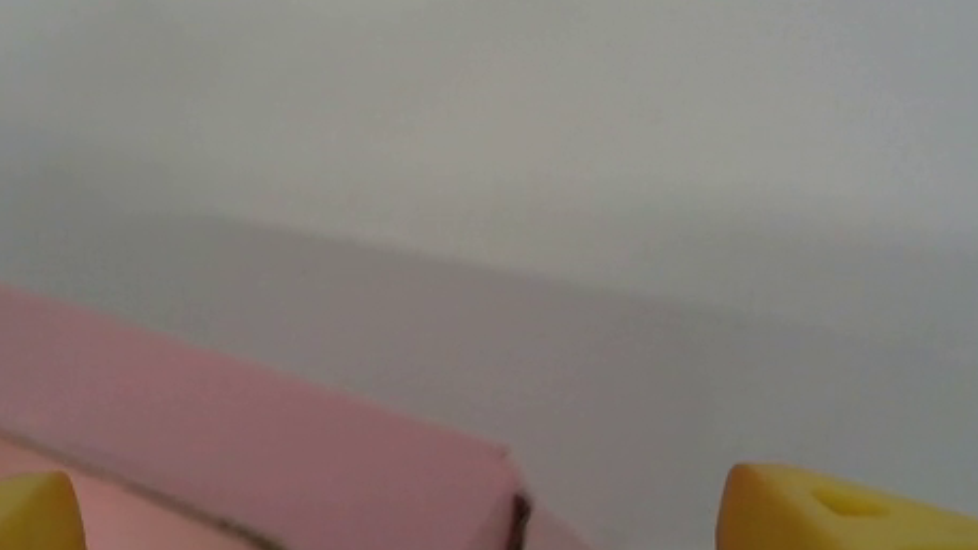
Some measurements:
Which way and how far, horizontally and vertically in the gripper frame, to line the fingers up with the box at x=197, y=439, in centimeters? Go 3.7 cm left and 3.3 cm down.
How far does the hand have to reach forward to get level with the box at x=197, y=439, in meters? 0.047 m more.
